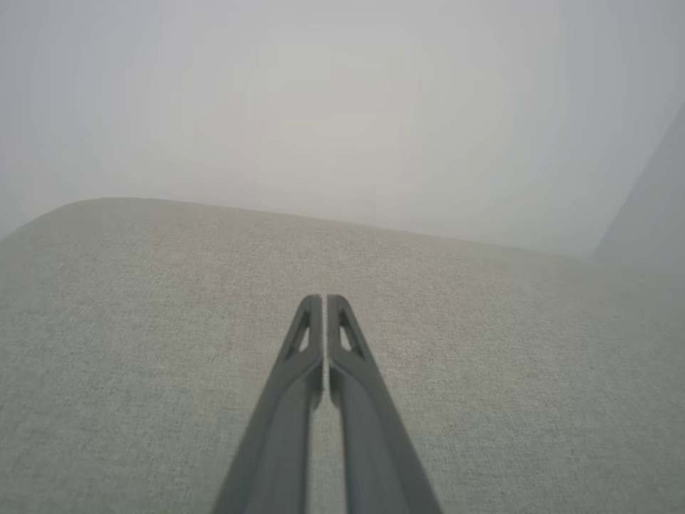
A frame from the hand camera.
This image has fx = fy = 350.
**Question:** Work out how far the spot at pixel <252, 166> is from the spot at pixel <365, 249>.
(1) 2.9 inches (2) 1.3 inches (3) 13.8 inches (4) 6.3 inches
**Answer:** (3)

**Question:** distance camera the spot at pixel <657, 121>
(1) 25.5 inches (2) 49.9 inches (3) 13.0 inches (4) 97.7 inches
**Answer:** (1)

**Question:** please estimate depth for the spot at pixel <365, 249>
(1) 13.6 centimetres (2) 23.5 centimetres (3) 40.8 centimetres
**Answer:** (3)

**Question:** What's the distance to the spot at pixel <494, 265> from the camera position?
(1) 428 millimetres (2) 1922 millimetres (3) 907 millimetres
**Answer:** (1)

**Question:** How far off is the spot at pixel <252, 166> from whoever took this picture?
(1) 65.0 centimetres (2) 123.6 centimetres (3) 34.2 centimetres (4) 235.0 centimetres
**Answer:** (1)

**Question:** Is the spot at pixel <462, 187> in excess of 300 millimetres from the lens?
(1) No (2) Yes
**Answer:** (2)

